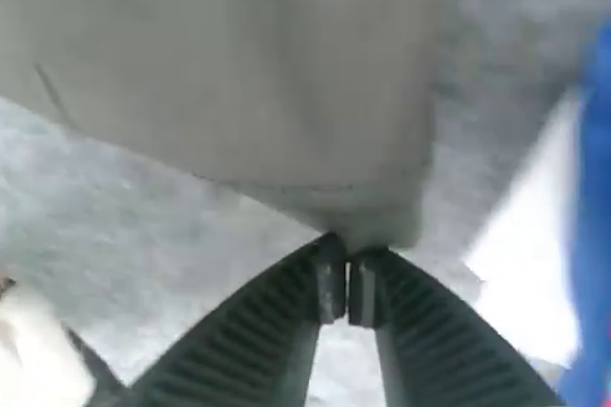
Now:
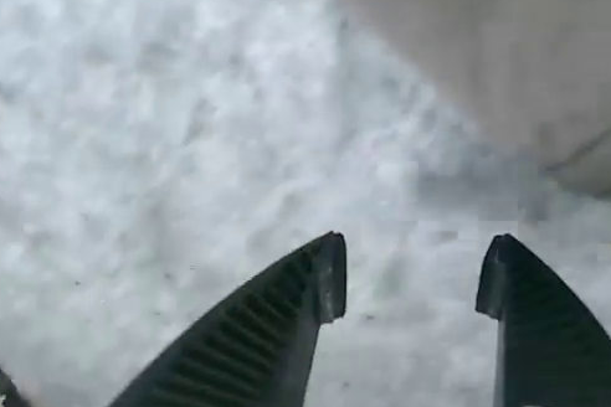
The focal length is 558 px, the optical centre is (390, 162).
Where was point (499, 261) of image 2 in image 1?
on the gripper
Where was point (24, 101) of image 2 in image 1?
out of view
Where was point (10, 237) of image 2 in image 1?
out of view
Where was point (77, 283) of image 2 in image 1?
out of view
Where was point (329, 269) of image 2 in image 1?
on the gripper
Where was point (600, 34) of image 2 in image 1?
out of view
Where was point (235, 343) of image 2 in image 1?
on the gripper
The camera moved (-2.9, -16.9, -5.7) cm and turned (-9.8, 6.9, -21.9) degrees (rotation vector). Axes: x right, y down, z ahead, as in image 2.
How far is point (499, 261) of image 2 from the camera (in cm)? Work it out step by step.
In image 1: it moves with the camera, so can't triangulate
Depth ≈ 11.9 cm
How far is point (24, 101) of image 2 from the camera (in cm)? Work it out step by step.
In image 1: out of view, so can't triangulate
Depth ≈ 14.3 cm
